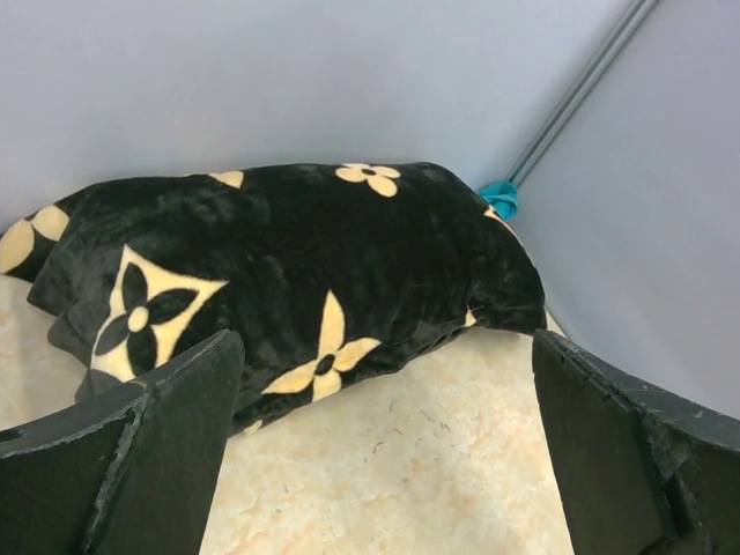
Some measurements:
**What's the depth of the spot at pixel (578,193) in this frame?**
about 96.3 cm

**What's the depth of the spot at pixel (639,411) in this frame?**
about 8.6 cm

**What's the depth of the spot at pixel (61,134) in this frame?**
about 58.0 cm

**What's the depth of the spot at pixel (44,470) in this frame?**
about 6.4 cm

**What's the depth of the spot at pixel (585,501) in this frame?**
about 10.9 cm

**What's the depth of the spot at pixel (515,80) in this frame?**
about 84.5 cm

